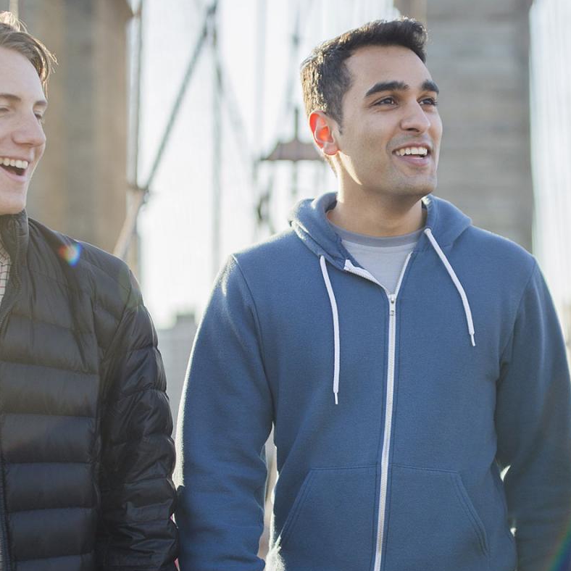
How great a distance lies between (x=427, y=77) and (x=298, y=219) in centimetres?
27

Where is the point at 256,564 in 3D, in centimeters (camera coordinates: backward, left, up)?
(-163, 4, -36)

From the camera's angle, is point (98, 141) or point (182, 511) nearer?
point (182, 511)

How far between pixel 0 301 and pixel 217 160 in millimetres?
5323

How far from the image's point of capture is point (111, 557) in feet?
4.89

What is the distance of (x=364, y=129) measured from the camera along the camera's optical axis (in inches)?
68.4

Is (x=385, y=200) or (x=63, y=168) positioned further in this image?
(x=63, y=168)

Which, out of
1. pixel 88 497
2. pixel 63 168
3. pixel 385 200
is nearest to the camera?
pixel 88 497

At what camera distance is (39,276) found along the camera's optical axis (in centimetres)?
151

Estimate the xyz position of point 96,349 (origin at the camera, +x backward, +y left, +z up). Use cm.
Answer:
(-151, 22, -8)

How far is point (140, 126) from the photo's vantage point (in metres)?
4.80

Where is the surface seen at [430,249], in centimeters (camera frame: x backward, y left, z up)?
(-175, -20, 5)

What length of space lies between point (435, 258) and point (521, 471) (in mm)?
323

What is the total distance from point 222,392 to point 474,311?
0.36 m

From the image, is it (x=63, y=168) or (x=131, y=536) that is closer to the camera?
(x=131, y=536)

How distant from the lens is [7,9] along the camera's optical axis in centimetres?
678

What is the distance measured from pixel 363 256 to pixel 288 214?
0.66 ft

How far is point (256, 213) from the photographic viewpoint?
626 cm

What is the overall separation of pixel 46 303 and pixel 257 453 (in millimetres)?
375

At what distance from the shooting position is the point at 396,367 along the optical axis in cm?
164

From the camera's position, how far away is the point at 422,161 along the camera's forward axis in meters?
1.72

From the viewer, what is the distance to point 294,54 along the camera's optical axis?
758 centimetres

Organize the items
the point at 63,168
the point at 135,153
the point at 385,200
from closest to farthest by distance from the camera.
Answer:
the point at 385,200, the point at 135,153, the point at 63,168
